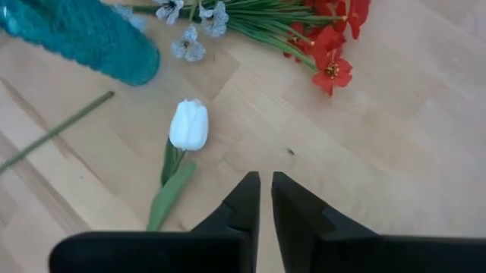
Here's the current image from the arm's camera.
The horizontal direction the white rosebud must move in the image to reach the teal vase is left.
The vertical direction in the picture that takes the white rosebud to the teal vase is up.
